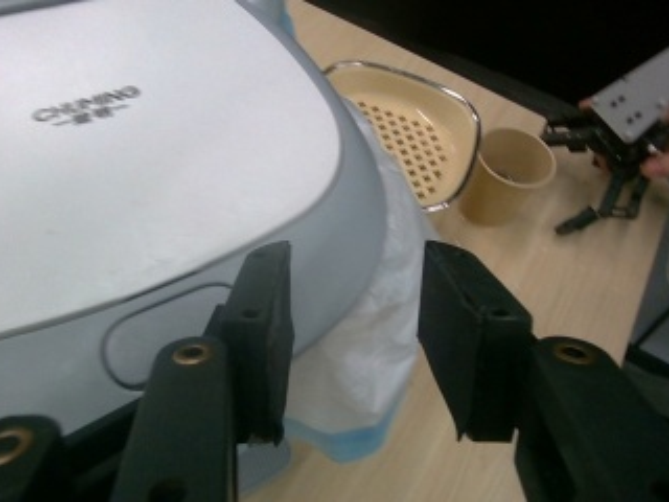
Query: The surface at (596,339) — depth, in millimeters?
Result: About 430 mm.
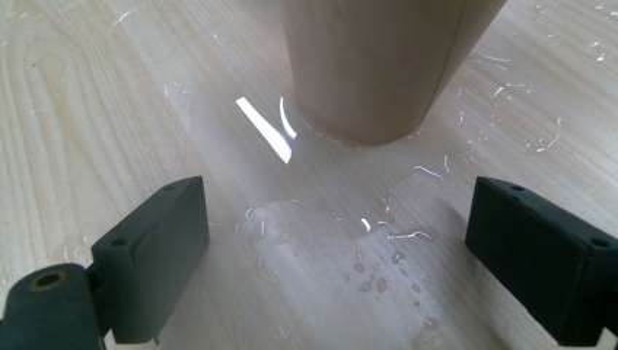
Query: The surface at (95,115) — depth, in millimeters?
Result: About 127 mm.
